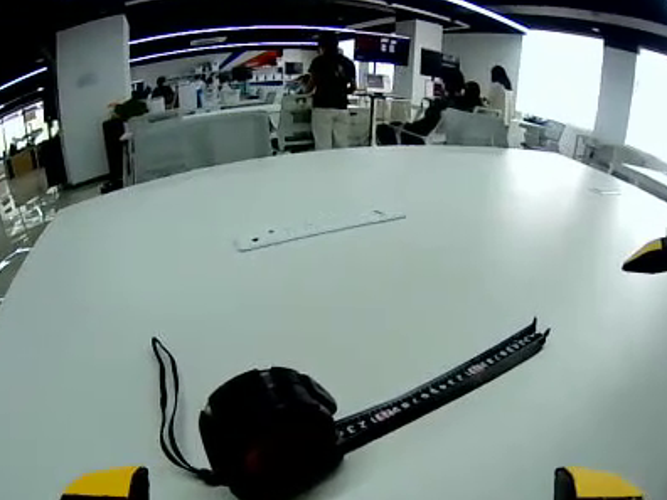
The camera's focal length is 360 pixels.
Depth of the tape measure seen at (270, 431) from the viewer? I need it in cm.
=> ~16.9 cm
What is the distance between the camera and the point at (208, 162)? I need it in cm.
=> ~104.8 cm
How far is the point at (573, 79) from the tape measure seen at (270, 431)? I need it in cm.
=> ~650.6 cm
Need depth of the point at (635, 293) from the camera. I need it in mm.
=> ~421 mm
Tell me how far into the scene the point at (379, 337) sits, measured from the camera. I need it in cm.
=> ~34.4 cm
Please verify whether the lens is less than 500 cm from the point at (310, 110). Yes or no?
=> yes
